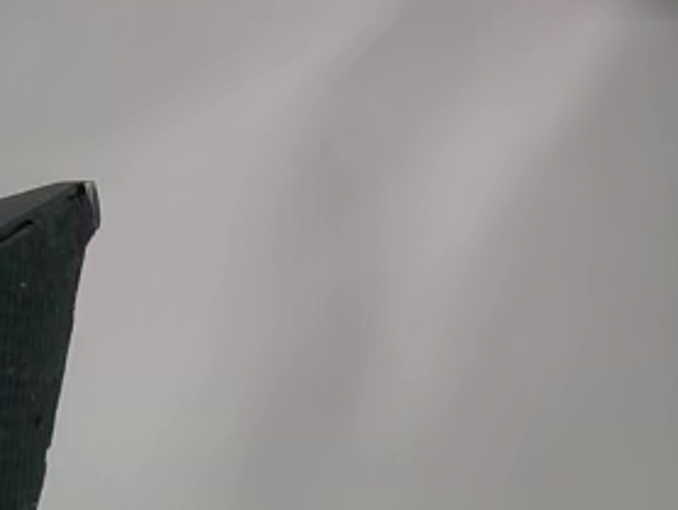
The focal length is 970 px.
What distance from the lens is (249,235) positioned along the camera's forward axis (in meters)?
0.171

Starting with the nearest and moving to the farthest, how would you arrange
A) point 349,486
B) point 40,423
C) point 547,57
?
point 40,423, point 349,486, point 547,57

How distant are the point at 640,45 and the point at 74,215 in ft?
0.408

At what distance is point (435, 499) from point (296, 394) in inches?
1.07

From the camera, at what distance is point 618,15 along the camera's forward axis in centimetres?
18.5

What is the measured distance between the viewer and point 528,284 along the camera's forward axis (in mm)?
161

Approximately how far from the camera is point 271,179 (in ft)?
0.580

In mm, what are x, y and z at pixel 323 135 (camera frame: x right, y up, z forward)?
(-3, 23, 180)

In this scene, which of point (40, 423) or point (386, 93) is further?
point (386, 93)

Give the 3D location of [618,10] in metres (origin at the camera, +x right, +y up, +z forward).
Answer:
(0.056, 0.049, 0.186)

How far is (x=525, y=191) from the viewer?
0.169 m

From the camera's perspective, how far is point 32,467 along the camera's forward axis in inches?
3.42

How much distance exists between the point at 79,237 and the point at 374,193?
3.22 inches

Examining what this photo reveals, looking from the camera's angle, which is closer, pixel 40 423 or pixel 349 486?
pixel 40 423

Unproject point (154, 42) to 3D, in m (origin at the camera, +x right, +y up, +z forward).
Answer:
(-0.038, 0.044, 0.196)

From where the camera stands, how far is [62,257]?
9.3cm

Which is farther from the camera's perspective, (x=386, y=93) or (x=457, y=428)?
(x=386, y=93)

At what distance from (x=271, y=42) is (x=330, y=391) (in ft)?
0.244

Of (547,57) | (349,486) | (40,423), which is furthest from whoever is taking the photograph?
(547,57)

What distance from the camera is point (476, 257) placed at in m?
0.164

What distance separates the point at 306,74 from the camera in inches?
7.38

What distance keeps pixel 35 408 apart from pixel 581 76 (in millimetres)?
126

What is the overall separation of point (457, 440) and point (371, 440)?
1.3 cm
